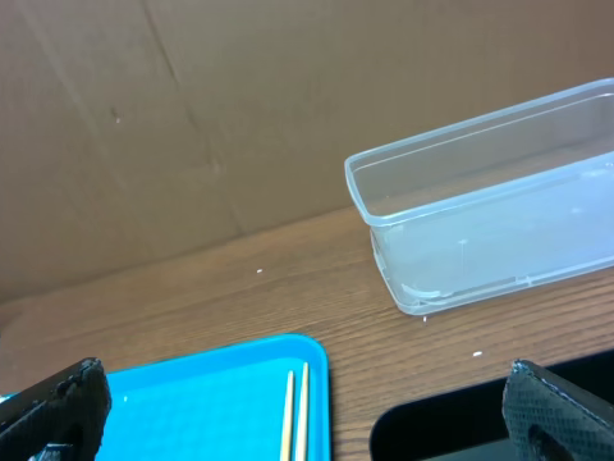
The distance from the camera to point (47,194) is 63.1 cm.
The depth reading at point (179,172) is 61.4 cm.
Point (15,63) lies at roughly 54.5 cm from the camera.
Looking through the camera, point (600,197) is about 32.5 cm away.
